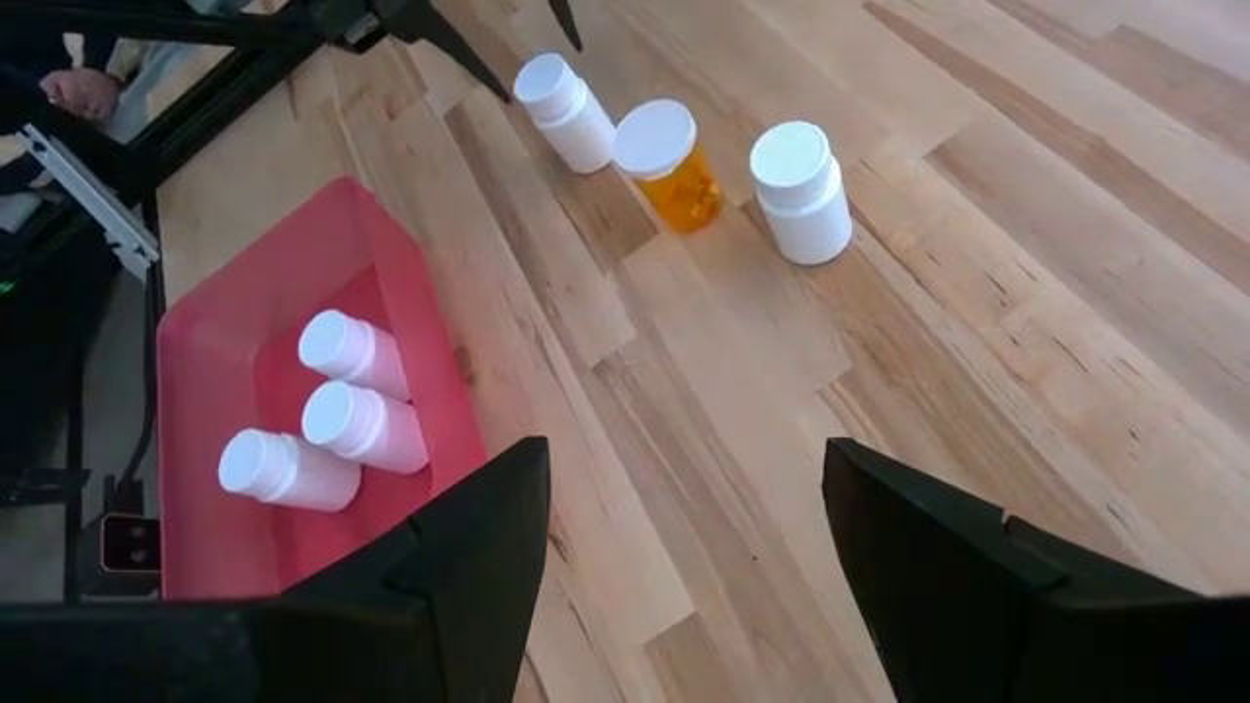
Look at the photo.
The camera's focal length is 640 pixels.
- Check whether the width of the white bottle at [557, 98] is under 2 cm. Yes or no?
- no
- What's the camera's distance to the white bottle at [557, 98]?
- 36.7 cm
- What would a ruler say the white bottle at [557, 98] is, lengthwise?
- 7.7 cm
